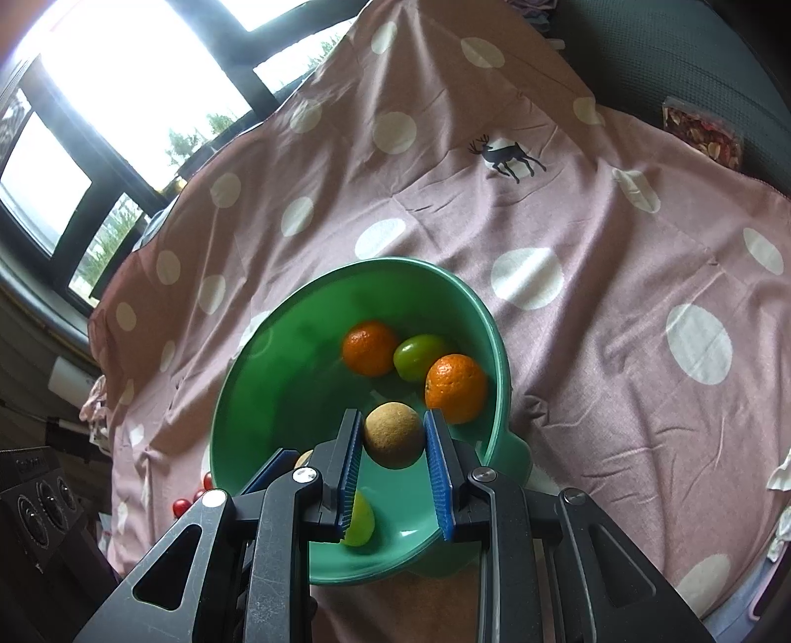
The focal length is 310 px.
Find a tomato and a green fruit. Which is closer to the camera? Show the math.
Tomato: pixel (179, 505), depth ≈ 25.8 cm
Green fruit: pixel (413, 358), depth ≈ 21.1 cm
Depths: 21.1 < 25.8
Closer: green fruit
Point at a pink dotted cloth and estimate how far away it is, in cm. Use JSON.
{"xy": [630, 275], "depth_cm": 19.4}
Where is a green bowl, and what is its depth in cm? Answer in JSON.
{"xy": [286, 391], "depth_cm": 25.4}
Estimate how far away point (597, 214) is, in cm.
22.5
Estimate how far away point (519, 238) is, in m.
0.26
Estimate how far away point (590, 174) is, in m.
0.27
